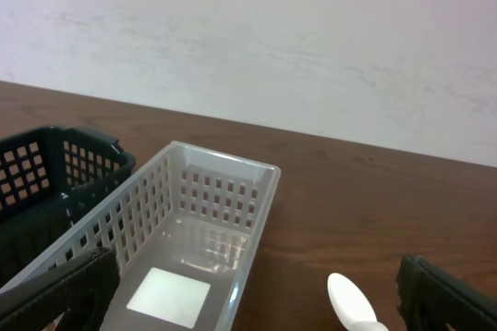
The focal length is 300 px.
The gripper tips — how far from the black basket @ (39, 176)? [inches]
About 13.4 inches.

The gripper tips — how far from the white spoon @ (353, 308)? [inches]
About 8.9 inches.

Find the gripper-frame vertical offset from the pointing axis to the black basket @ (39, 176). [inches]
Down: 3.1 inches.

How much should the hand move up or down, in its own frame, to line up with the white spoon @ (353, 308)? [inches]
Down: 6.5 inches.

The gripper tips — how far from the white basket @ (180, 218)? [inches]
About 10.8 inches.

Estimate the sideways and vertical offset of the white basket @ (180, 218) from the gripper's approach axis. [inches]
Left: 3.5 inches, down: 5.2 inches.

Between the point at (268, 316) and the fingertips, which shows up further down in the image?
The point at (268, 316).

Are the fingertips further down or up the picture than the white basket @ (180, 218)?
Down.

